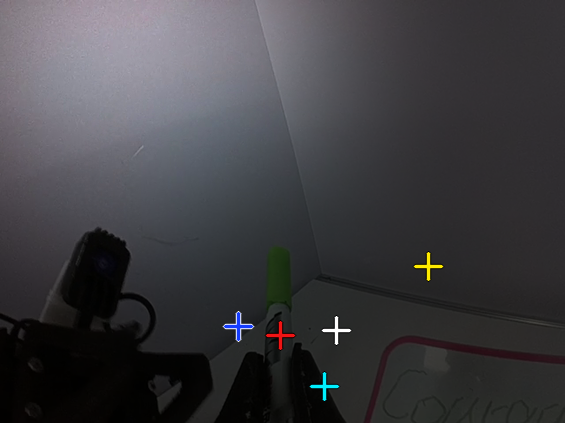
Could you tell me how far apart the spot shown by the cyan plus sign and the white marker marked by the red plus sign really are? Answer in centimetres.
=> 3.0 centimetres
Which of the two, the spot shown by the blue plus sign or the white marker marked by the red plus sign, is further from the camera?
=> the spot shown by the blue plus sign
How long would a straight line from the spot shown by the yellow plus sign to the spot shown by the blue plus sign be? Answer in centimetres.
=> 46.0 centimetres
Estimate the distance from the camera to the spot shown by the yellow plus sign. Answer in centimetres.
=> 60.5 centimetres
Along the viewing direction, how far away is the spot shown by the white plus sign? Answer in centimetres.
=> 60.7 centimetres
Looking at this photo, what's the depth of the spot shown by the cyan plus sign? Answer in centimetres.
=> 7.0 centimetres
